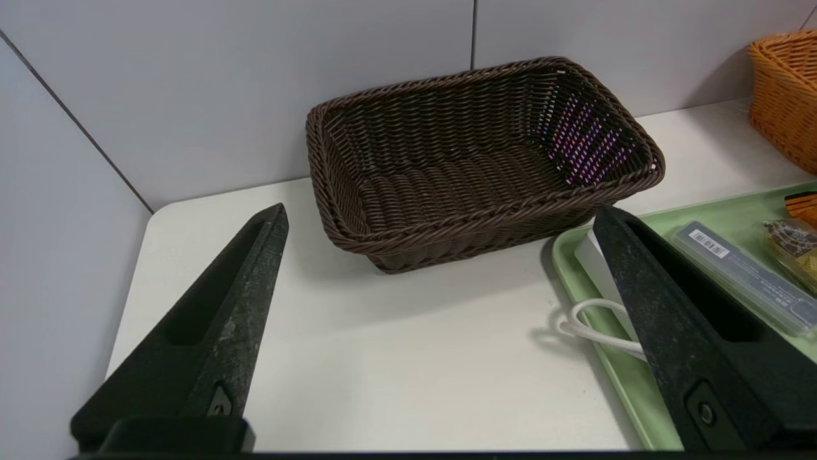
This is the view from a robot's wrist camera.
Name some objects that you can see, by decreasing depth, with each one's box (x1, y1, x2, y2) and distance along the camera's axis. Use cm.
- dark brown wicker basket: [306, 57, 664, 273]; 48.5 cm
- orange wicker basket: [749, 30, 817, 174]; 46.1 cm
- green tray: [553, 183, 817, 450]; 41.6 cm
- clear plastic snack package: [762, 218, 817, 295]; 36.5 cm
- white cable: [559, 298, 646, 361]; 32.1 cm

